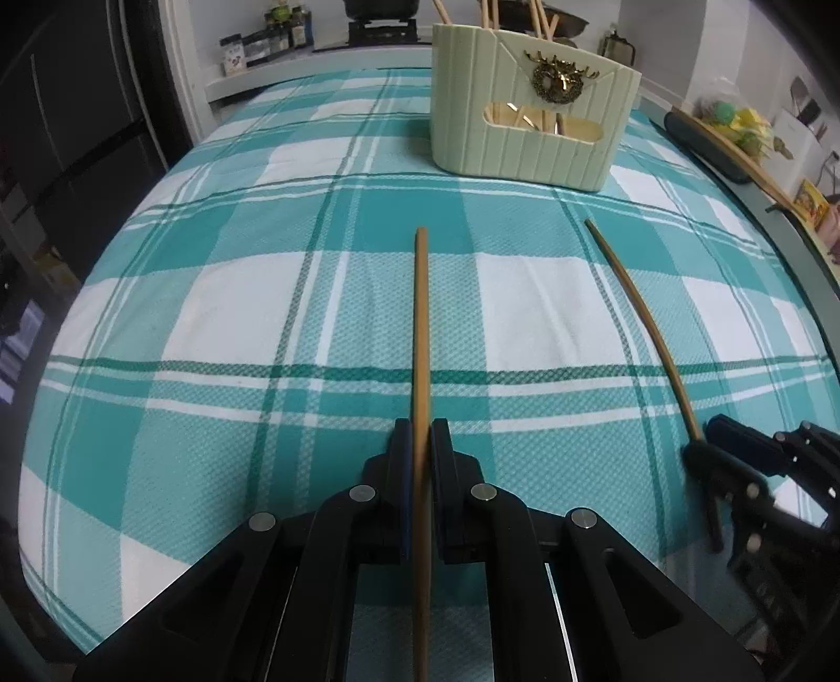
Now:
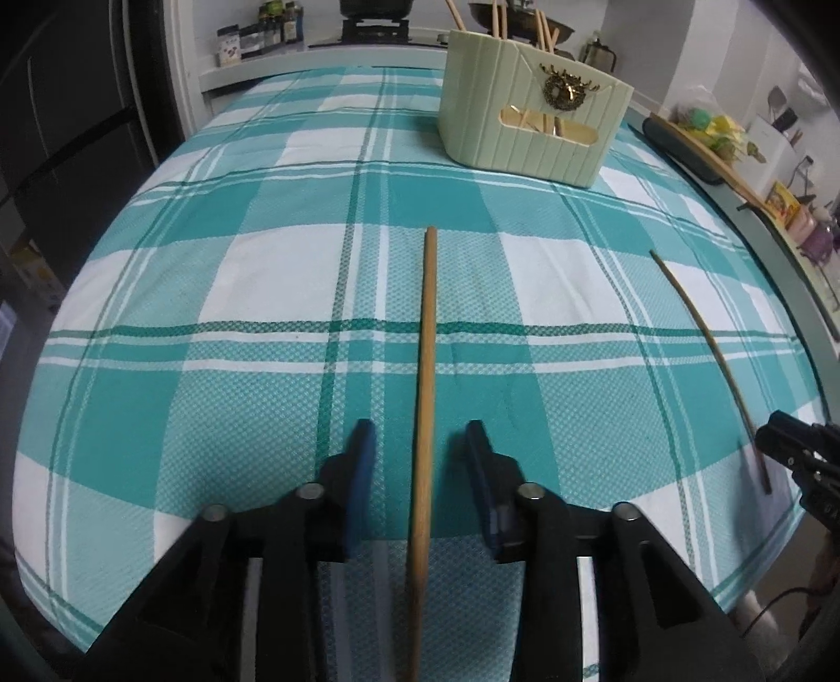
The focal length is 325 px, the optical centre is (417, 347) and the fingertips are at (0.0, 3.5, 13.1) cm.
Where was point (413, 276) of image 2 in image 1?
[365, 313]
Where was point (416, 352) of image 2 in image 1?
[353, 403]
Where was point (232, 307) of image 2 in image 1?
[188, 346]
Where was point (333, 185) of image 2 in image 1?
[303, 206]
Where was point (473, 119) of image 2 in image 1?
[455, 120]
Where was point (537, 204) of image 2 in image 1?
[530, 215]
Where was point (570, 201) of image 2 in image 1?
[572, 208]
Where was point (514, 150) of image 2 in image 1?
[505, 152]
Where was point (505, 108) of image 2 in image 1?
[493, 105]
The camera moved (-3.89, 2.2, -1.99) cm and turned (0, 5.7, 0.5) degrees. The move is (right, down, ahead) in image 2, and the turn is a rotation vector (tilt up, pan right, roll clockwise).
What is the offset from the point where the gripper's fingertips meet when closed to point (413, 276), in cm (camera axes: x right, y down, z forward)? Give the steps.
In image 1: (365, 313)
Lens distortion: small
Without the rotation = (365, 313) rotated by (0, -5.7, -0.5) degrees = (331, 313)
Shift in x = 331 − 413 = -82 px
Pixels from centre = 331 − 417 = -86 px
Depth = (focal length × move right − pixels from centre × move ahead) / shift = (325 × (-3.89) − (-86) × (-1.99)) / (-82) = (-1264.25 − 171.14) / (-82) = -1435.39 / (-82) = 17.5 cm
Right of the camera = (x − centre x) × depth / focal length = (413 − 417) × 17.5 / 325 = -0.2 cm
Down from the camera = (y − centre y) × depth / focal length = (276 − 347) × 17.5 / 325 = -3.8 cm
Offset = (right, down, depth) − fingertips = (-0.2, -3.8, 17.5) − (0.0, 3.5, 13.1) = (-0.2, -7.3, 4.4) cm
Would closing now pinch that exact spot? no
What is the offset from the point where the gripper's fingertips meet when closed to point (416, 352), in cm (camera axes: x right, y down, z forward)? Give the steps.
In image 1: (353, 403)
Lens distortion: small
Without the rotation = (353, 403) rotated by (0, -5.7, -0.5) degrees = (319, 405)
Shift in x = 319 − 416 = -97 px
Pixels from centre = 319 − 417 = -98 px
Depth = (focal length × move right − pixels from centre × move ahead) / shift = (325 × (-3.89) − (-98) × (-1.99)) / (-97) = (-1264.25 − 195.02) / (-97) = -1459.27 / (-97) = 15.0 cm
Right of the camera = (x − centre x) × depth / focal length = (416 − 417) × 15.0 / 325 = 0.0 cm
Down from the camera = (y − centre y) × depth / focal length = (352 − 347) × 15.0 / 325 = 0.2 cm
Offset = (right, down, depth) − fingertips = (0.0, 0.2, 15.0) − (0.0, 3.5, 13.1) = (0.0, -3.3, 1.9) cm
Would closing now pinch that exact spot? no
